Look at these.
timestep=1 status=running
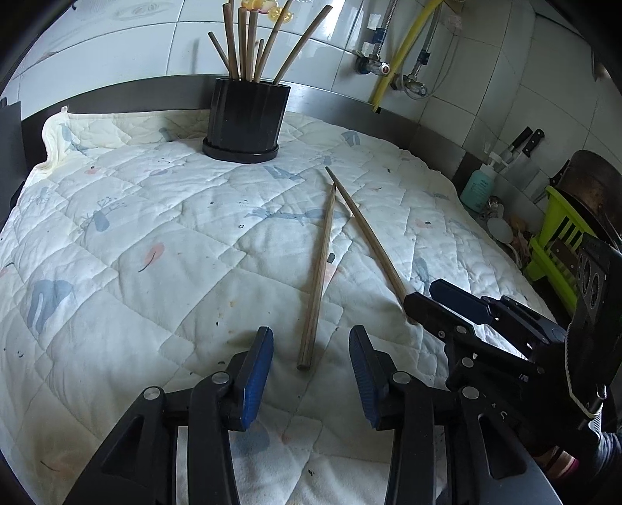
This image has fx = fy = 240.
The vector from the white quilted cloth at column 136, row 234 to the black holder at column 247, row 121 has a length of 0.19 m.
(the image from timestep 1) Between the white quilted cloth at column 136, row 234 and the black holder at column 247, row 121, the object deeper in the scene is the black holder.
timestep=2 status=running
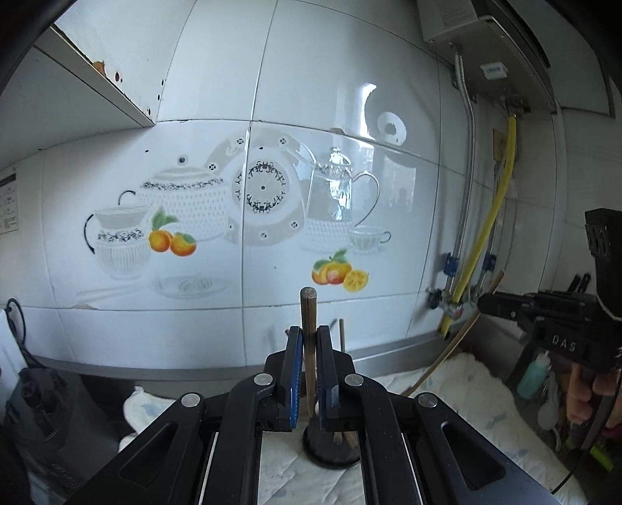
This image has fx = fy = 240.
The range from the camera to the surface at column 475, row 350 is 0.58 m.
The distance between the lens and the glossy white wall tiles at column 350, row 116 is 0.29 m.
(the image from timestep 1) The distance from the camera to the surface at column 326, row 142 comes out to 0.42 m.
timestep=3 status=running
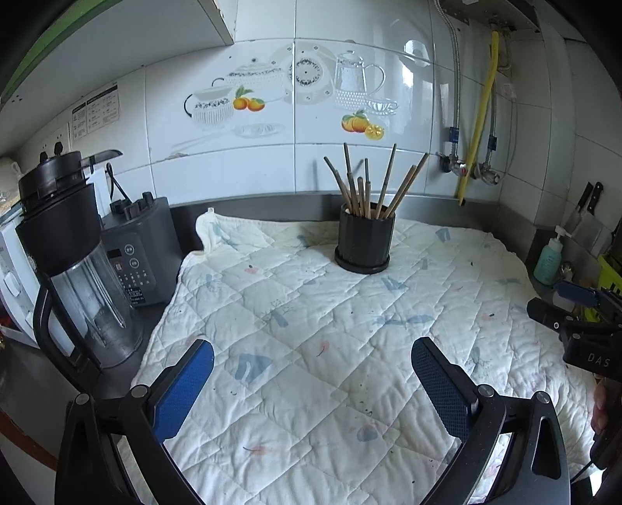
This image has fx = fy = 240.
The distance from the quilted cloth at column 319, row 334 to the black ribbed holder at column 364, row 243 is 0.19 m.
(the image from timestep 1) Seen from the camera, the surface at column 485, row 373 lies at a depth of 0.09 m.
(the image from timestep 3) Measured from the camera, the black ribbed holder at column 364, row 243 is 0.42 m away.
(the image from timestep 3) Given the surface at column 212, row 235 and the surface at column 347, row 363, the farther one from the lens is the surface at column 212, row 235.
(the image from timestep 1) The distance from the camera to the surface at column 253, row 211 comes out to 0.21 m.
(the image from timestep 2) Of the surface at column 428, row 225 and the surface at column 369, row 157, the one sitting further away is the surface at column 428, row 225.
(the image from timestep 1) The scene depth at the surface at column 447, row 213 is 0.36 m.
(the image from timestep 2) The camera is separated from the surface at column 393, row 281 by 0.41 m.
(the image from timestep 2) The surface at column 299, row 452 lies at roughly 0.31 m from the camera.
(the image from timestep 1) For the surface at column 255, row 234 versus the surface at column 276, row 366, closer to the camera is the surface at column 276, row 366.
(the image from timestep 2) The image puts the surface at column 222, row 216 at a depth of 0.28 m.
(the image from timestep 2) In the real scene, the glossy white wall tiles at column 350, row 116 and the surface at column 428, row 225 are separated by 0.24 m, point to point.
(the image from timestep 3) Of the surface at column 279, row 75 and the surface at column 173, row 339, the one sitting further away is the surface at column 279, row 75.
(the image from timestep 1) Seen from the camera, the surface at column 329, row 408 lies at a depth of 0.11 m.
